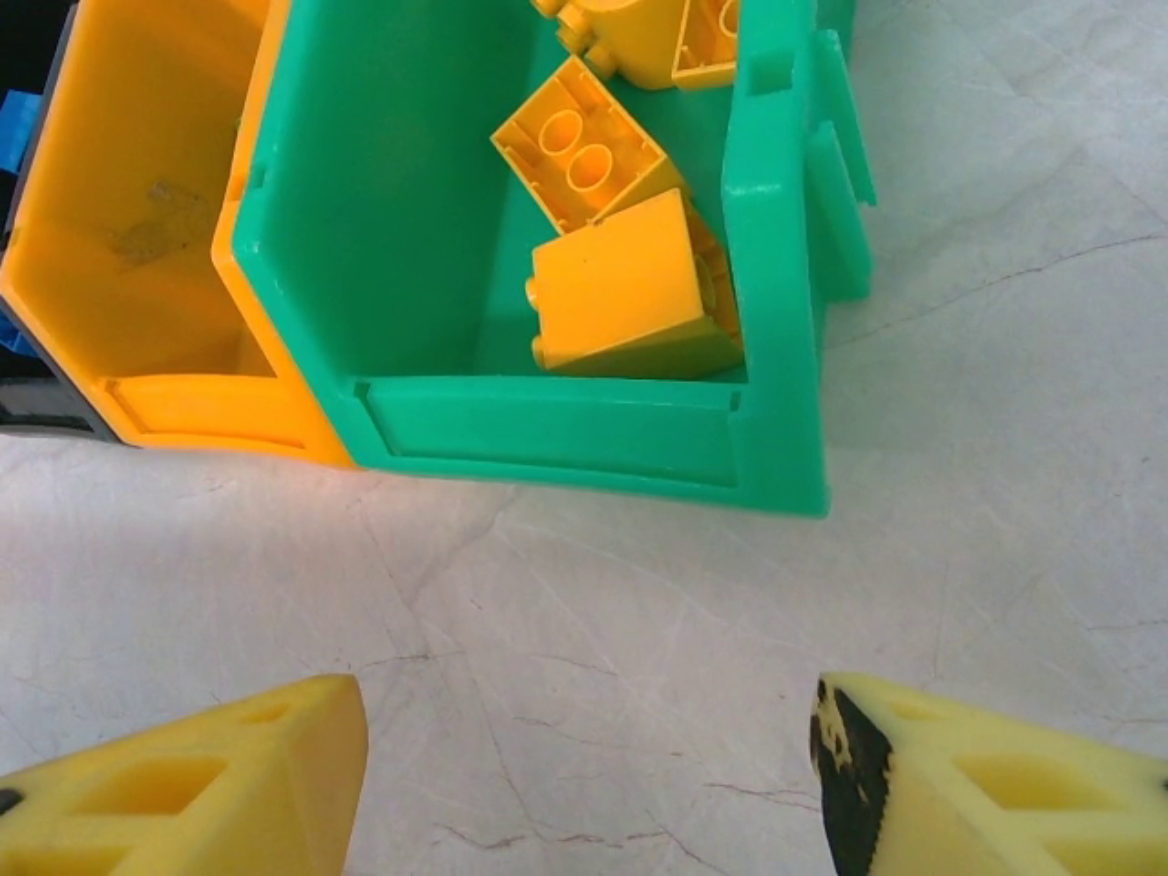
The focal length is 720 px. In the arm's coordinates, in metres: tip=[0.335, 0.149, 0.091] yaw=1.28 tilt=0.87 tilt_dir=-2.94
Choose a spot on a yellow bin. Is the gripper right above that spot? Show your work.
Yellow bin: pixel (172, 351)
Spot straight below the gripper: (761, 683)
Offset right in the picture: about -0.195 m
Offset up in the picture: about 0.112 m
Picture right, in the arm's axes = (cos(yaw), sin(yaw)) = (cos(1.28), sin(1.28)) = (0.287, 0.958)
Picture up, in the arm's axes = (-sin(yaw), cos(yaw)) = (-0.958, 0.287)
Move = offset right * picture right + offset up * picture up = -0.195 * (0.287, 0.958) + 0.112 * (-0.958, 0.287) = (-0.163, -0.155) m
Goal = tip + move = (0.335, 0.149) + (-0.163, -0.155) = (0.172, -0.006) m
Distance to move = sqrt((-0.163)^2 + (-0.155)^2) = 0.225 m
Lined up (within 0.02 m)? 0.225 >= 0.02, so no
